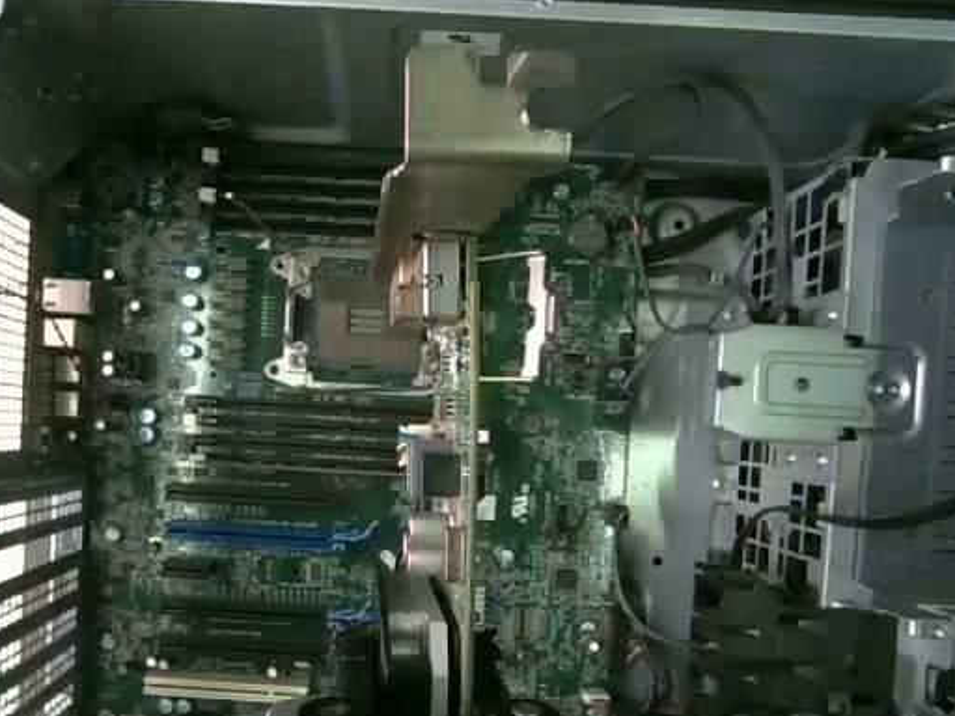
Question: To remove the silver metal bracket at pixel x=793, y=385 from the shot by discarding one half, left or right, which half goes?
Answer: right

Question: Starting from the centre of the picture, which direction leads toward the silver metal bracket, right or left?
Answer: right

